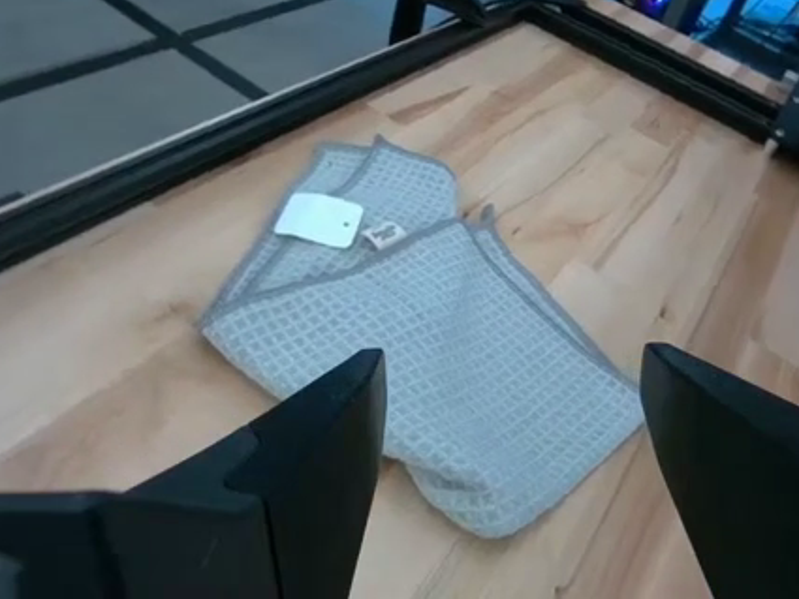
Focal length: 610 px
[INFO] gap fingertips the cloth @ (514, 410) (mm): 228
